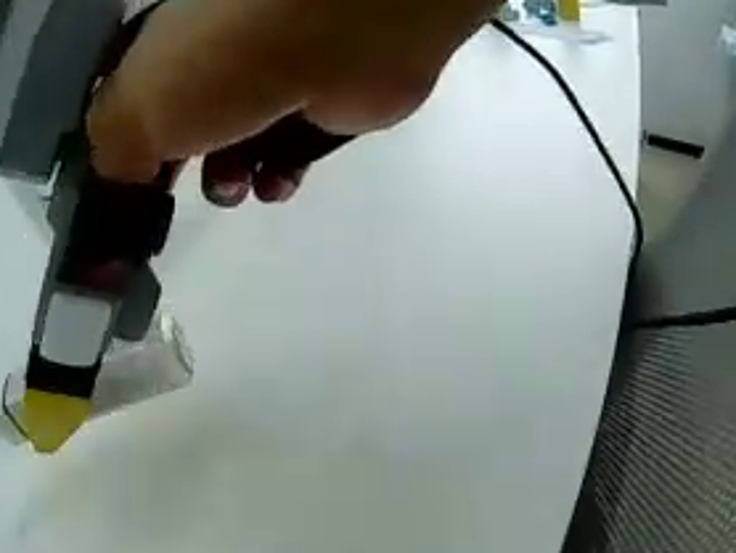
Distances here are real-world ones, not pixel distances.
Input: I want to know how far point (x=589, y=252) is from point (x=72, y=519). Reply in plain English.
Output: ~30.8 centimeters
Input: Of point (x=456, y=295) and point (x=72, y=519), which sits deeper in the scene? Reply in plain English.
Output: Point (x=456, y=295) sits farther back.
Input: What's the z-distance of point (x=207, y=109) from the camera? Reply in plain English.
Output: 13.0 centimeters.
